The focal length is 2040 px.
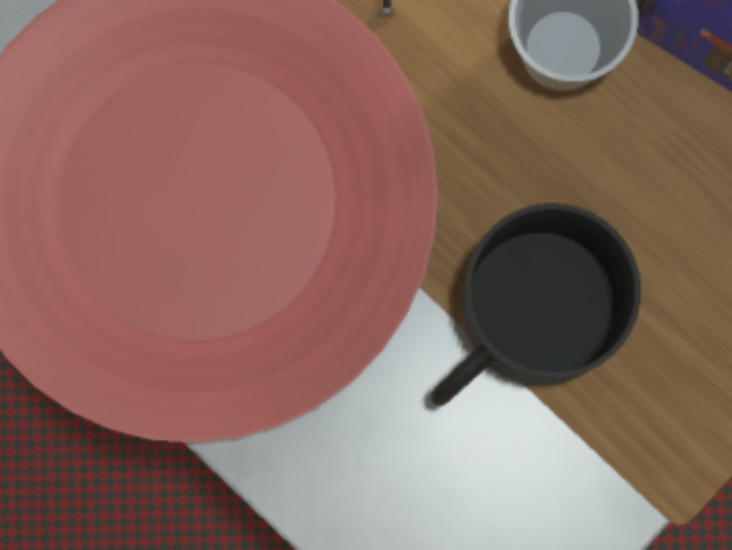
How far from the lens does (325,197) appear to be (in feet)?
3.67

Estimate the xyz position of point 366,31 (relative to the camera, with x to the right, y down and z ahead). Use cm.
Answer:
(0.0, -13.2, 110.6)

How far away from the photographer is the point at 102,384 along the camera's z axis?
1.10m

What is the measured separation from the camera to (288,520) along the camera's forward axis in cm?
110.8

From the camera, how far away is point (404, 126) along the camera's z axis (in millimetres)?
1104

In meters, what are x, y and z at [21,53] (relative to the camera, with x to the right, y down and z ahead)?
(-0.189, -0.121, 1.113)

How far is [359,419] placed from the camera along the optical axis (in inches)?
43.76

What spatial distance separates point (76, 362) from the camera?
1.10 m

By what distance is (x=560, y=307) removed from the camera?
3.640 ft

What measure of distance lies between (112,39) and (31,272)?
0.14 meters

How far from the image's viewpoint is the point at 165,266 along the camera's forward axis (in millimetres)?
1118

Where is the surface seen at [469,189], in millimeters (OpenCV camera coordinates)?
(57, -47, 1121)

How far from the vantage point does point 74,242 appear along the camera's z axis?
1.12m
